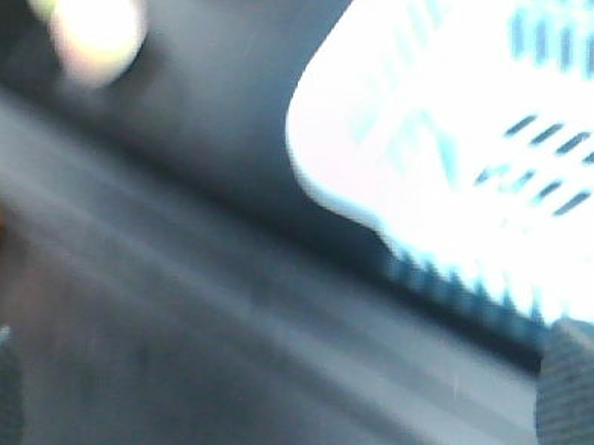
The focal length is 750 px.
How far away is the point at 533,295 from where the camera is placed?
38.9 centimetres

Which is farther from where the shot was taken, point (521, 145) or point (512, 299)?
point (521, 145)

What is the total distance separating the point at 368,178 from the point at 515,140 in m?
0.179

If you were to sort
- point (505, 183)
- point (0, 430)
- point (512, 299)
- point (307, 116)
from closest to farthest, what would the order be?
point (0, 430) → point (307, 116) → point (512, 299) → point (505, 183)

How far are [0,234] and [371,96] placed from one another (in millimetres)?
363

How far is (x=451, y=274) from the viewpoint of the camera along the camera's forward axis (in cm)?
45.4

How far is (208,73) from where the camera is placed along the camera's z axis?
631 millimetres

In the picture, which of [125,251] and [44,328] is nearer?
[125,251]

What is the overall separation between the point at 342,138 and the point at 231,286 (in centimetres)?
12.8

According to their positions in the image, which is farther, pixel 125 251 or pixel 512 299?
pixel 125 251

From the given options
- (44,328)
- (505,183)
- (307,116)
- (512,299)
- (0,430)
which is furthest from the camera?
(44,328)

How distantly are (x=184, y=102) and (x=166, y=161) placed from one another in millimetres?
58

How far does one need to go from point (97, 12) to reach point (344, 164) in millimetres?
340

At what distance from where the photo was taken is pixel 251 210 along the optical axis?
546 mm

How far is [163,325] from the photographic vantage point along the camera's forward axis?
534 millimetres

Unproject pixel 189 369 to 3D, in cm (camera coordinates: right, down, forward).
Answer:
(-7.2, 9.9, 51.1)

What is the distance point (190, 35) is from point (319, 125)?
0.320 meters

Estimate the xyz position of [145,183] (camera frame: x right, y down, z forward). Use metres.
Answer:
(-0.104, -0.027, 0.514)

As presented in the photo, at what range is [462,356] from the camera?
0.388 meters

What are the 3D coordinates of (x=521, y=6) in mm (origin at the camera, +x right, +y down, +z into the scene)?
(135, -130, 452)

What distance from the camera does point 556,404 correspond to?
118 millimetres

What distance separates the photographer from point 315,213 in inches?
20.70

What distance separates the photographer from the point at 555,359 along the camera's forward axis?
0.390ft
